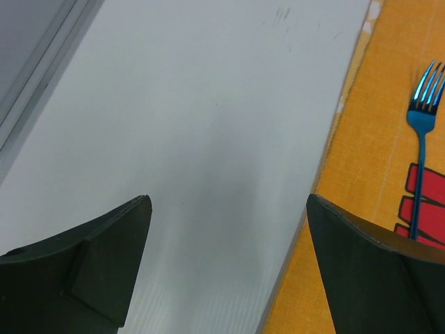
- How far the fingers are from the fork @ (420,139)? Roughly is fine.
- 18 centimeters.
